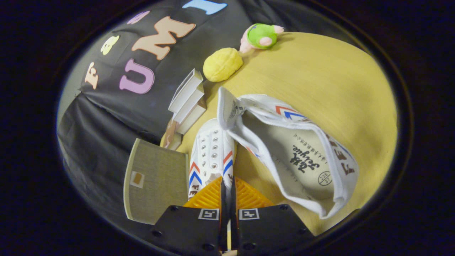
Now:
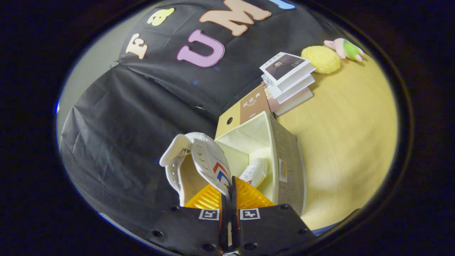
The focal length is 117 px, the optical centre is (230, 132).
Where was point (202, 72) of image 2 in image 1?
[141, 98]
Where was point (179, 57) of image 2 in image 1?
[121, 87]
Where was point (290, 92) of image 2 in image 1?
[184, 112]
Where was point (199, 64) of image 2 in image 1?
[137, 91]
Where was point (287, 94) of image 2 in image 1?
[182, 114]
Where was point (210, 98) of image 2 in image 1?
[151, 122]
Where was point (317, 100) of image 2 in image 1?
[209, 111]
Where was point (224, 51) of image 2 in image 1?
[154, 76]
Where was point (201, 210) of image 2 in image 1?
on the gripper
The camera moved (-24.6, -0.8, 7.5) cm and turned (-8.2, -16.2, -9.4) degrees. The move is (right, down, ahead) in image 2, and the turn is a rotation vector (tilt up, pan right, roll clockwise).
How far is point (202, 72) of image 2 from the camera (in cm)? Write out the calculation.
Match in image 1: (141, 98)
Lens distortion: too large to triangulate
Depth ≈ 75.5 cm
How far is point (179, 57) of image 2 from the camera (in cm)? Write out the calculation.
Match in image 1: (121, 87)
Lens distortion: too large to triangulate
Depth ≈ 63.4 cm
